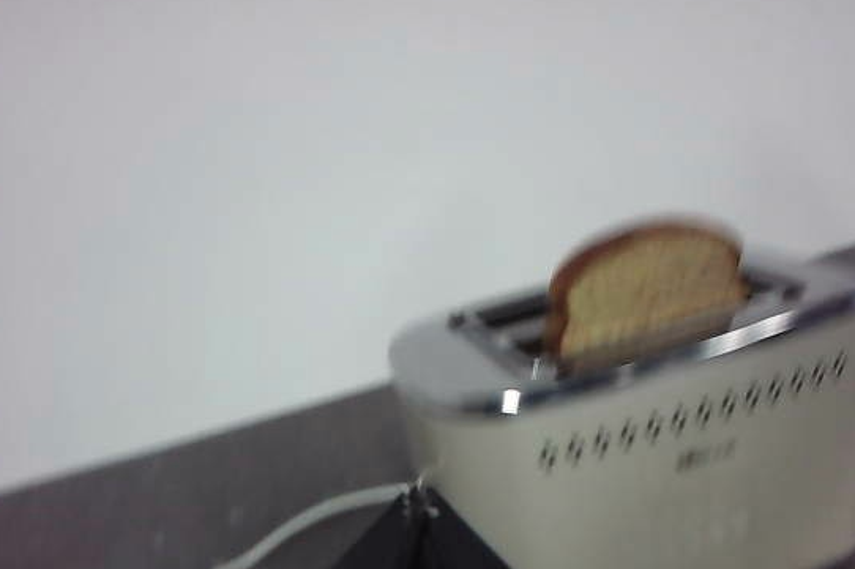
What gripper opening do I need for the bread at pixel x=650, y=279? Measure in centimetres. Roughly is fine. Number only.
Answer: 6
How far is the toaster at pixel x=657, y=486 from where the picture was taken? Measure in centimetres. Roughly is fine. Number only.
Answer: 35
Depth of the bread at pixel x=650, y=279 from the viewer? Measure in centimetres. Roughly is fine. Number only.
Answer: 34
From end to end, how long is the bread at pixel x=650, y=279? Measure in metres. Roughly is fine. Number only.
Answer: 0.09
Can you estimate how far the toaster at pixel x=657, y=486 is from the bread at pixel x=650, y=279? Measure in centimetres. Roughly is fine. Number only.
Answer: 10
